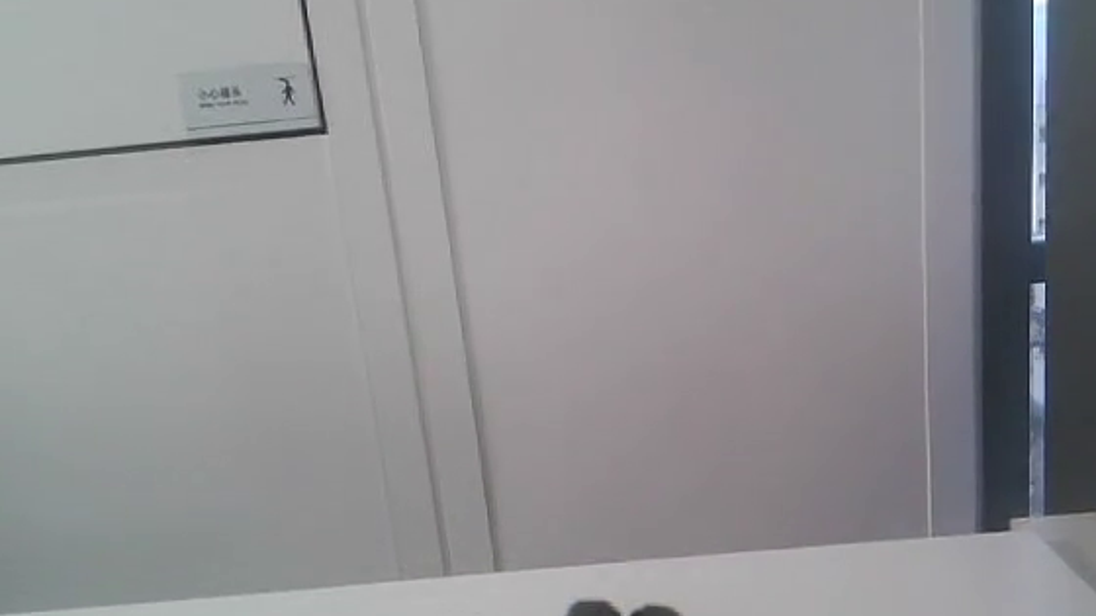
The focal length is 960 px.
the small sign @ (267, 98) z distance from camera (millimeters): 1023
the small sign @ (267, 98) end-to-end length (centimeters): 14
